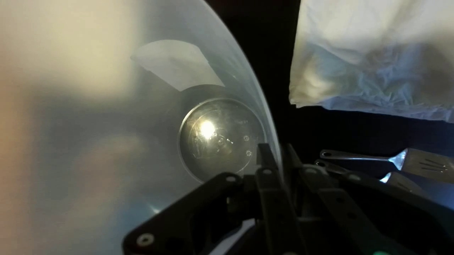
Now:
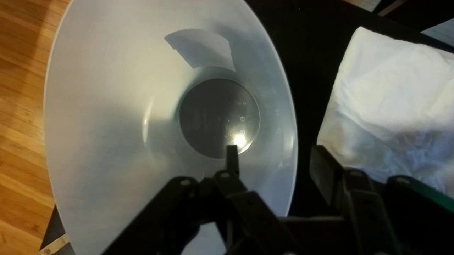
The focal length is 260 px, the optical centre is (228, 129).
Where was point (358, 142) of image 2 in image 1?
[331, 70]
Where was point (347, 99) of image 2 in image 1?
[314, 26]
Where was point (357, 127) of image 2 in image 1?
[328, 55]
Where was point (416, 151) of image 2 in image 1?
[385, 68]
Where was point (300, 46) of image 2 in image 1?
out of view
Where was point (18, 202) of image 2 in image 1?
out of view
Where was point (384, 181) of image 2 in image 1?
[359, 104]
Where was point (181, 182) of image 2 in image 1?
on the gripper
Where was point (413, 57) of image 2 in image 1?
out of view
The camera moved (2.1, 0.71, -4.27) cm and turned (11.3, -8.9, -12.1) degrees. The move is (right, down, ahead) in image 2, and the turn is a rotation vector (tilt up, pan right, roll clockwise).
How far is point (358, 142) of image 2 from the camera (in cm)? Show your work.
Match in image 1: (331, 70)
Lens distortion: small
Without the rotation = (331, 70) rotated by (-11.3, 8.9, 12.1) degrees = (384, 148)
Disparity in x = 384 - 358 = 26 px
Pixels from centre = 384 - 228 = 156 px
Depth = (focal length * move right - pixels from centre * move ahead) / disparity = (260 * 2.1 - 156 * (-4.27)) / 26 = (546 - (-666.12)) / 26 = 1212.12 / 26 = 46.6 cm
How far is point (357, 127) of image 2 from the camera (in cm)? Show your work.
Match in image 1: (328, 55)
Lens distortion: small
Without the rotation = (328, 55) rotated by (-11.3, 8.9, 12.1) degrees = (383, 132)
Disparity in x = 383 - 357 = 26 px
Pixels from centre = 383 - 228 = 155 px
Depth = (focal length * move right - pixels from centre * move ahead) / disparity = (260 * 2.1 - 155 * (-4.27)) / 26 = (546 - (-661.85)) / 26 = 1207.85 / 26 = 46.5 cm
